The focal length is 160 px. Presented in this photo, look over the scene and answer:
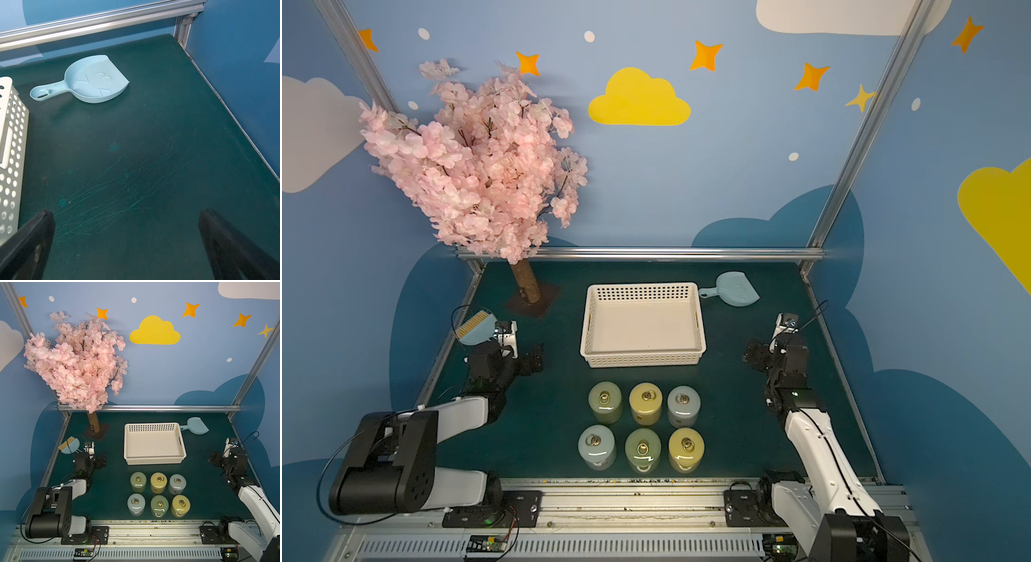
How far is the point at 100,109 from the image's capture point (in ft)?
1.12

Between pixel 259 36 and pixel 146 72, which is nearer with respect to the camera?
pixel 259 36

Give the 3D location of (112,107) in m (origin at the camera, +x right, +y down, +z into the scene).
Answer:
(-0.062, -0.069, 0.346)

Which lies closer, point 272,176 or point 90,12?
point 272,176

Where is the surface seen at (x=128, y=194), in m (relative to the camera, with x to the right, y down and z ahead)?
(-0.021, 0.082, 0.258)

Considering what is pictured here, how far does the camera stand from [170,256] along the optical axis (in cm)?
22.3

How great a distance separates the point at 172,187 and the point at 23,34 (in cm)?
47.1

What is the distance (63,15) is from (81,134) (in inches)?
11.59

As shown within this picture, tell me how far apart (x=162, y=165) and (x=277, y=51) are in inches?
9.66

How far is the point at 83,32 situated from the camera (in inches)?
15.07

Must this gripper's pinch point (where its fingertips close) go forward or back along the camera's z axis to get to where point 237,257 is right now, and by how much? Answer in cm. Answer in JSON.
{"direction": "back", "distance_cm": 3.1}

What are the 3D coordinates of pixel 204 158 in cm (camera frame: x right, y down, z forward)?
(11.4, 3.0, 29.9)

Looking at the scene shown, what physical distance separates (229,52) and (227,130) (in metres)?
0.16

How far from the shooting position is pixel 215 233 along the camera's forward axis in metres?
0.08

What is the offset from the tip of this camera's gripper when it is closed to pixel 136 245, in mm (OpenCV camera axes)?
(-1, 90, 130)

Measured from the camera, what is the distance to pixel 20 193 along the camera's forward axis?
0.778 ft

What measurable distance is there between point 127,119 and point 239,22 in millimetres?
277

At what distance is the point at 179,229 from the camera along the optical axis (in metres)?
0.24

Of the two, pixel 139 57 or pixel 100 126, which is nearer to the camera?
pixel 100 126

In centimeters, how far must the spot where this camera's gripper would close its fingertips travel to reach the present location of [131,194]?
16.6

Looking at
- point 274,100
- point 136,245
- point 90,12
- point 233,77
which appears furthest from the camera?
point 90,12

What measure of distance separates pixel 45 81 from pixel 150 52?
0.30 m

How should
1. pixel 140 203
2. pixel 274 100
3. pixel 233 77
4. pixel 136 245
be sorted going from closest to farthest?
pixel 136 245, pixel 140 203, pixel 274 100, pixel 233 77

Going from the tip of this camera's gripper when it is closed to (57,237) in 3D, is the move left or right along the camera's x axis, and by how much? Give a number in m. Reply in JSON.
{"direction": "left", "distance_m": 0.115}

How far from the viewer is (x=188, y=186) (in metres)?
0.27

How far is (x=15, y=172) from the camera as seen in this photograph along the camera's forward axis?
9.26 inches

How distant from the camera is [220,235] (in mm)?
74
